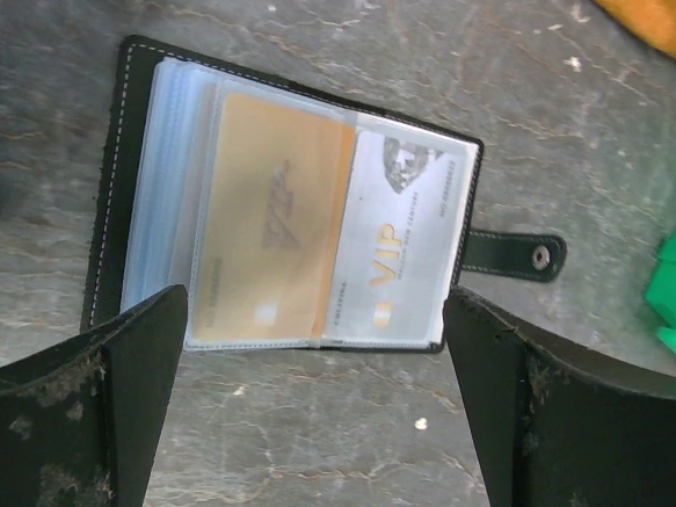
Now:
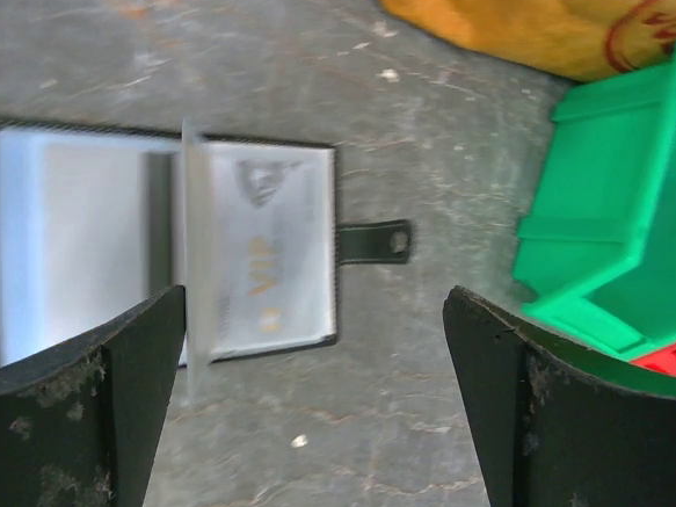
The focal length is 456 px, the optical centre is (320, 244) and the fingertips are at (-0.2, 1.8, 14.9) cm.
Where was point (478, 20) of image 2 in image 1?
out of view
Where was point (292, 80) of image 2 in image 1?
[487, 51]
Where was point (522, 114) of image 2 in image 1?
out of view
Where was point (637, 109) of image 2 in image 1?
out of view
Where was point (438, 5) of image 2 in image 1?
out of view
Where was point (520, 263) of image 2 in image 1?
[654, 286]
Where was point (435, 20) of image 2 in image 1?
[635, 11]
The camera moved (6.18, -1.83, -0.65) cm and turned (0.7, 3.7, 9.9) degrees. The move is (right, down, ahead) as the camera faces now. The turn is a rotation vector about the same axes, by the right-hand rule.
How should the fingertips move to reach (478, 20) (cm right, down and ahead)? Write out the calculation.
In image 1: out of view, so can't triangulate
Estimated depth ≈ 24.9 cm
Right of the camera ≈ 8.7 cm
Down from the camera ≈ -12.4 cm
From the fingertips = (right, down, depth) - fingertips = (8.7, -12.4, 24.9) - (-0.2, 1.8, 14.9) = (8.9, -14.2, 10.0) cm
Would the fingertips close on that exact spot? no
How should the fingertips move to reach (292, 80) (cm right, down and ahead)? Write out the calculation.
In image 1: (487, 51)
Lens distortion: small
Without the rotation = (487, 51) rotated by (-0.7, -3.7, -9.9) degrees = (420, 38)
Parallax in x = 420 - 292 = 128 px
Pixels from centre = 420 - 320 = 100 px
Depth = (focal length · move right - pixels from centre · move ahead) / parallax = (456 · 6.18 - 100 · (-0.65)) / 128 = (2818.08 - (-65)) / 128 = 2883.08 / 128 = 22.5 cm
Right of the camera = (x - centre x) · depth / focal length = (292 - 320) · 22.5 / 456 = -1.4 cm
Down from the camera = (y - centre y) · depth / focal length = (80 - 244) · 22.5 / 456 = -8.1 cm
From the fingertips = (right, down, depth) - fingertips = (-1.4, -8.1, 22.5) - (-0.2, 1.8, 14.9) = (-1.2, -9.9, 7.6) cm
Would the fingertips close on that exact spot? no
